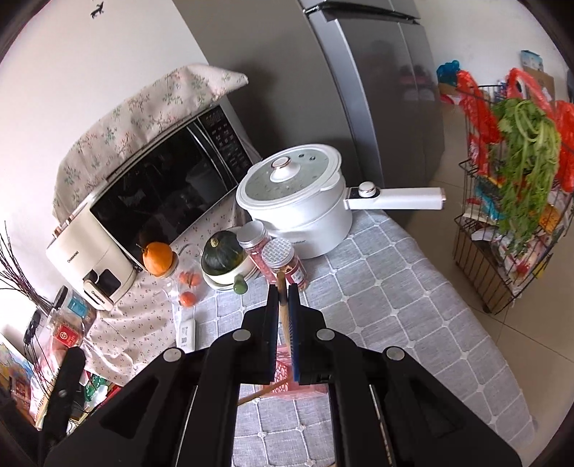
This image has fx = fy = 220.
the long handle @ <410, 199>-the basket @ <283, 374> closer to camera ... basket
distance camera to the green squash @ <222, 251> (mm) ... 492
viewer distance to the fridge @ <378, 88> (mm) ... 436
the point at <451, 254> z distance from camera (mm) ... 646
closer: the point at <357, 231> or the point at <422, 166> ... point at <357, 231>
